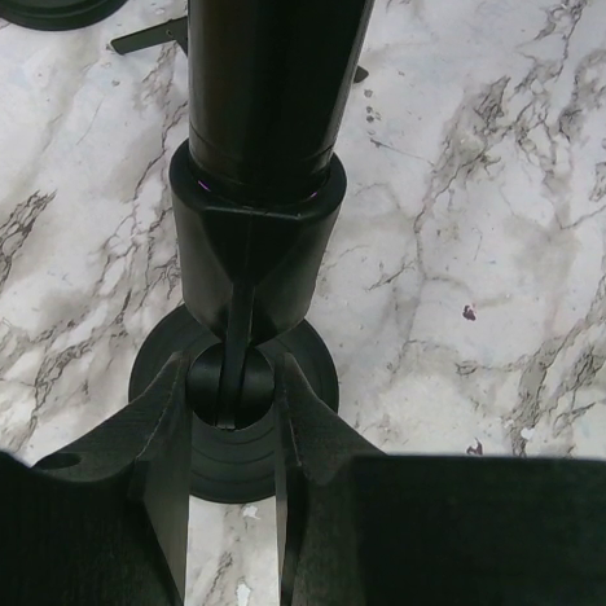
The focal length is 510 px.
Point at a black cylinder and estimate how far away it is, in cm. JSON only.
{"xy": [273, 48], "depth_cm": 8.6}
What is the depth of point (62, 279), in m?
0.285
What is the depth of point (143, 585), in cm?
7.0
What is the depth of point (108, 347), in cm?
28.0
